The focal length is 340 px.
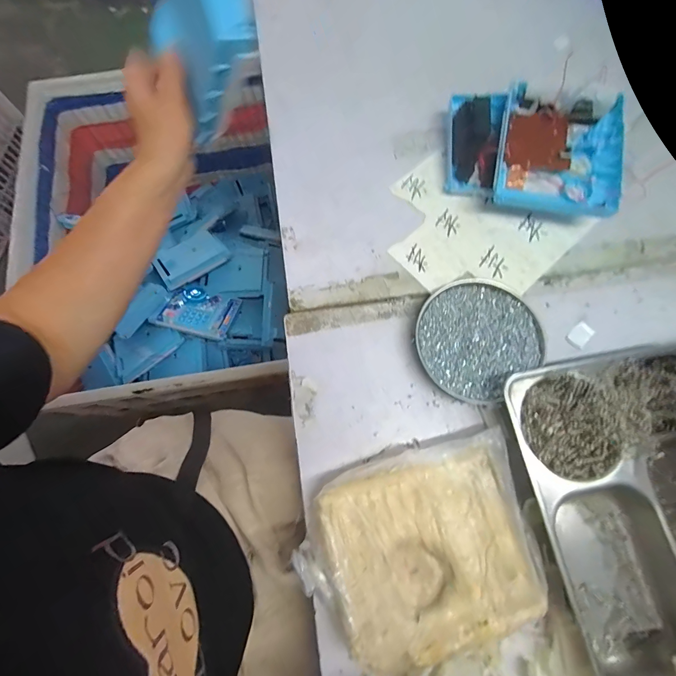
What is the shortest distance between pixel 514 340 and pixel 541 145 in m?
0.23

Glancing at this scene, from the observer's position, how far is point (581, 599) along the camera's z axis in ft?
1.04

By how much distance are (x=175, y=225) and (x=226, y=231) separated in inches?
5.47

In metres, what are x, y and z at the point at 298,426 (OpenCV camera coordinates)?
(-0.043, 0.096, 0.370)

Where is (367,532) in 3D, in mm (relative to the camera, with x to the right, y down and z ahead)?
(27, 180, 318)

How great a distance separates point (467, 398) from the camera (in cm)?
36.5

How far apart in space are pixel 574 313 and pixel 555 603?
0.30 meters

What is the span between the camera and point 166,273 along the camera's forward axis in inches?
30.36

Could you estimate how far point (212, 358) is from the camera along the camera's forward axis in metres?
0.80

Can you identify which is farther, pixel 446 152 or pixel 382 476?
pixel 446 152

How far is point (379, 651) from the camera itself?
289 mm

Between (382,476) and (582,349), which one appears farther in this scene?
(582,349)

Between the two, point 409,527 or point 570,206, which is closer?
point 409,527

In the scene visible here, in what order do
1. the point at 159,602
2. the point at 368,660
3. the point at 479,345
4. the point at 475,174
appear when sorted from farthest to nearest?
the point at 475,174 > the point at 479,345 > the point at 368,660 > the point at 159,602

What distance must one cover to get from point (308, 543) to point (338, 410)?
131 millimetres

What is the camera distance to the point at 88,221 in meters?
0.33

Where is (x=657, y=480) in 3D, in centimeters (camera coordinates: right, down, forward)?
(32.4, 14.4, 34.8)

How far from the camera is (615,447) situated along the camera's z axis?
1.052 ft

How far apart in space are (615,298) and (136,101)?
1.911 feet

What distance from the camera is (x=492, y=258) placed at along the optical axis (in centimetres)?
41.1

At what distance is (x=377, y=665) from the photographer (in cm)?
28.2

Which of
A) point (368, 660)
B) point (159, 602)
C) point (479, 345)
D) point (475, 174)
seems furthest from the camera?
point (475, 174)

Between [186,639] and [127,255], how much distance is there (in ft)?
1.09
